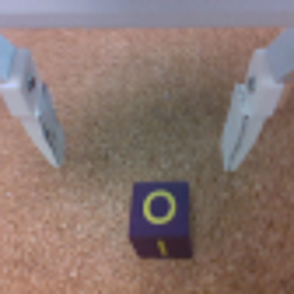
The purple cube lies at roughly 0.216 metres from the camera.
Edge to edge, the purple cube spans 0.032 metres.
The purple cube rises 0.036 metres from the table.
